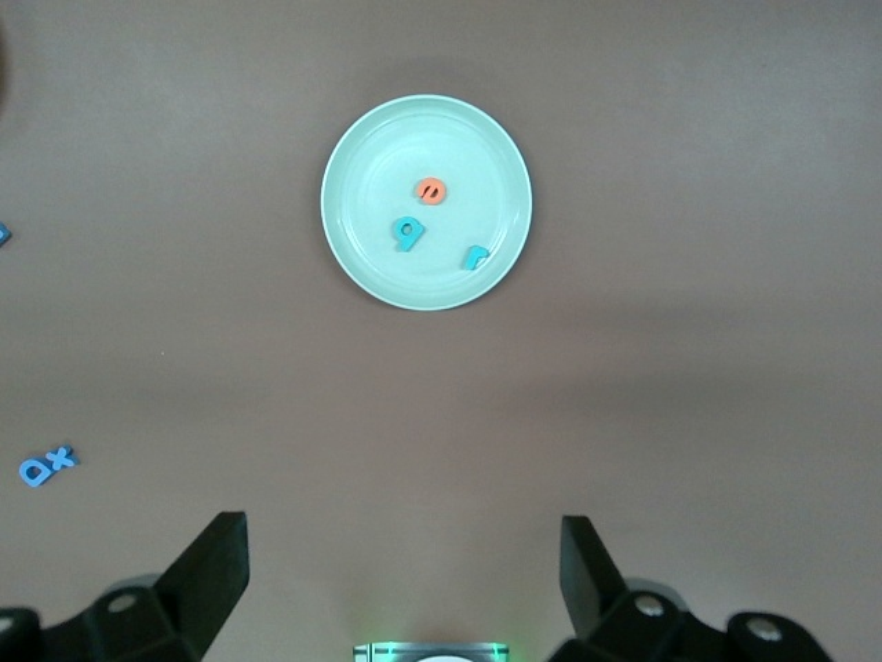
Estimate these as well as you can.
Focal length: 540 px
What distance lies between the blue plate at column 421, row 255 and the tips of the gripper? A rough figure will do.
=> ~395 mm
